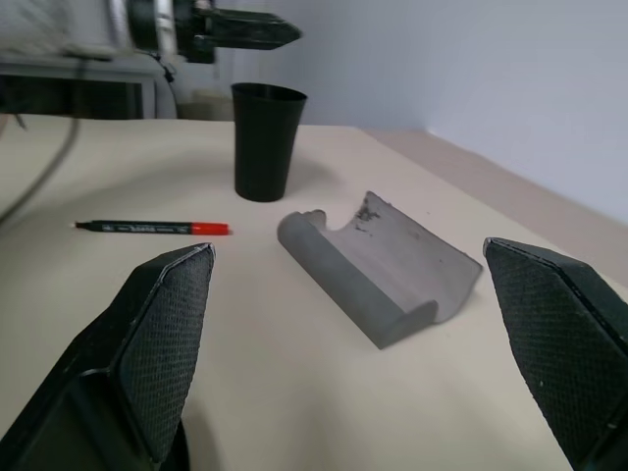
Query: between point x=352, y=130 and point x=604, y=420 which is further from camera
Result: Point x=352, y=130.
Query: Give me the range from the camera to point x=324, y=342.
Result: 0.28 m.
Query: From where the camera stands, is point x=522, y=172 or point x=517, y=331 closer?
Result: Point x=517, y=331.
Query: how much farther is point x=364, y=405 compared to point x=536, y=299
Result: 0.16 m.
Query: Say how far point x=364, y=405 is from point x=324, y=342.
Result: 0.05 m.
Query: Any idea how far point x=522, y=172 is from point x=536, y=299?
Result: 0.71 m.
